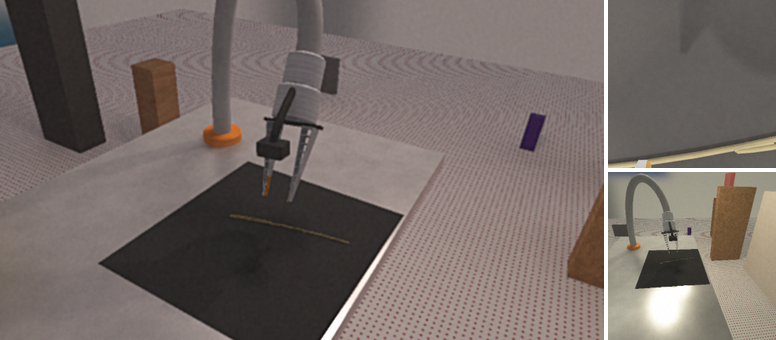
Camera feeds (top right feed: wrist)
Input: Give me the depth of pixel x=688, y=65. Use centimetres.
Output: 14.7 centimetres
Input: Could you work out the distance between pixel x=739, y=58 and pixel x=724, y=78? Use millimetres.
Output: 14 millimetres
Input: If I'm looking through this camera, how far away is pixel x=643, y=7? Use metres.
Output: 0.153 metres
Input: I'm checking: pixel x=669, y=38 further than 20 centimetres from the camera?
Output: no
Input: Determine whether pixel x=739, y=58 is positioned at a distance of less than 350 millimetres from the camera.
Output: yes
